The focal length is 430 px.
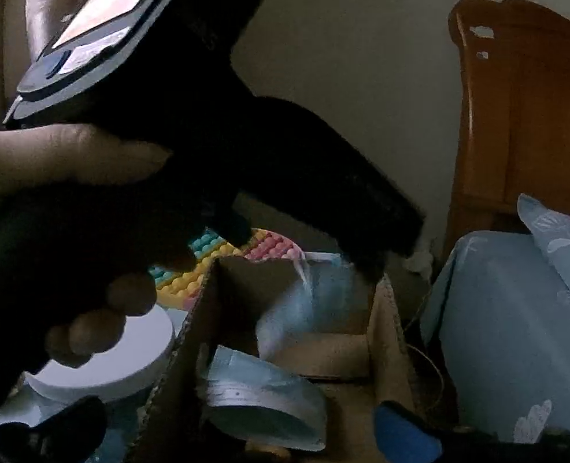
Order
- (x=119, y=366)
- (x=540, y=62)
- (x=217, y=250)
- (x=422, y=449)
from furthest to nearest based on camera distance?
(x=540, y=62) → (x=217, y=250) → (x=119, y=366) → (x=422, y=449)

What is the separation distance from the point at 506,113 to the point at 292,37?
58.4 centimetres

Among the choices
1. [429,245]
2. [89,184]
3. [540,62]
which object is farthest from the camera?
[429,245]

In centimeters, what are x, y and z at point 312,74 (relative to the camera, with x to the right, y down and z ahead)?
(8.0, -42.8, 111.1)

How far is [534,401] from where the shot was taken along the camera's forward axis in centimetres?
55.3

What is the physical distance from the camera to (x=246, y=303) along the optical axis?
35.1 centimetres

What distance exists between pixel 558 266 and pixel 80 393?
90.4 cm

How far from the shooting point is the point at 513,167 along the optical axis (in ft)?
3.17

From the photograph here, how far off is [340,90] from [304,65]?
115 millimetres

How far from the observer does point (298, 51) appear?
1094mm

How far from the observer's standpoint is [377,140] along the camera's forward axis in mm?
1153

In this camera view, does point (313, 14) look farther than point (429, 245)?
No

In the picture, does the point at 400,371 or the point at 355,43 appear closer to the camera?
the point at 400,371

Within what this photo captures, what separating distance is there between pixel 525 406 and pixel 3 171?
72.3 centimetres

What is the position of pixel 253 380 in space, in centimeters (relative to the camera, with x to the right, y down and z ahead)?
(-1.8, 8.9, 24.6)

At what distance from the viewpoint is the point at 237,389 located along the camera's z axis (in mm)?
237

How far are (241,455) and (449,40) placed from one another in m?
1.16

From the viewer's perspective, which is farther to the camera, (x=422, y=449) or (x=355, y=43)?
(x=355, y=43)

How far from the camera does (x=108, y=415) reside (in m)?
0.20

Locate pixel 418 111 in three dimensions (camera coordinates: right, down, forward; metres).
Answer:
(0.366, -0.338, 1.113)

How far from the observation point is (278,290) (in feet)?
1.14

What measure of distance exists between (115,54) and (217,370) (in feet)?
0.64

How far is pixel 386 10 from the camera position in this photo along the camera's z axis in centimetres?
104.1
